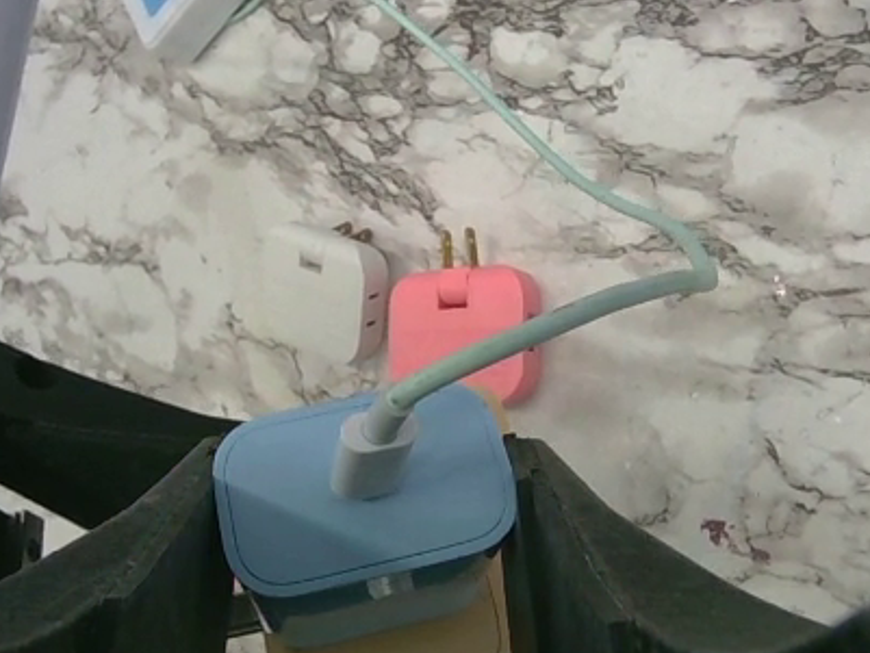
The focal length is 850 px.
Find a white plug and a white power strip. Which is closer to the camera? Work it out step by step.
White plug: at (324, 278), depth ≈ 38.0 cm
White power strip: at (176, 18), depth ≈ 43.7 cm
Depths: 38.0 < 43.7
Answer: white plug
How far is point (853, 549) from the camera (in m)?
0.28
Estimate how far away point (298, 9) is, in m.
0.43
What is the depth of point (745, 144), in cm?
30.5
